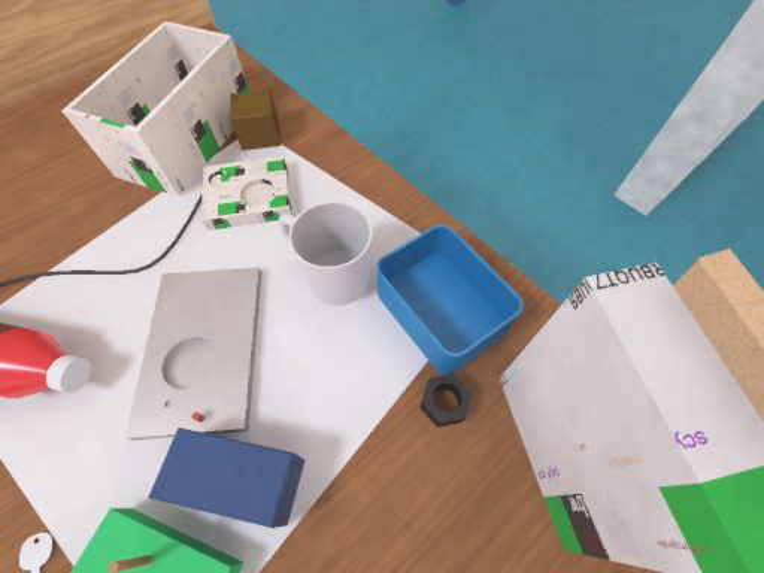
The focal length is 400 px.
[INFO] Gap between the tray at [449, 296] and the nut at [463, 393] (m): 0.005
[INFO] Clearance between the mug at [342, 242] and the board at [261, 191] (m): 0.047
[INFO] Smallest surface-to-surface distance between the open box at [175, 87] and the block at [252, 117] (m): 0.007
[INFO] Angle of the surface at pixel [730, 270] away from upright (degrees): 77
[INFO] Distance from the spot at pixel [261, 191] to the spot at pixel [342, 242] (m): 0.128
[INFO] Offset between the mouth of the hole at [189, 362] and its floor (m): 0.008
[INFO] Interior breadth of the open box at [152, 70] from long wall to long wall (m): 0.083
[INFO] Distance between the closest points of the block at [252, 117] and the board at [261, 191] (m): 0.038
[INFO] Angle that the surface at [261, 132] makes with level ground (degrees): 90
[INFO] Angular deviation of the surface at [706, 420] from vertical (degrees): 90
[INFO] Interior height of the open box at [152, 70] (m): 0.089
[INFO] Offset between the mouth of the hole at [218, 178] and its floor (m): 0.005
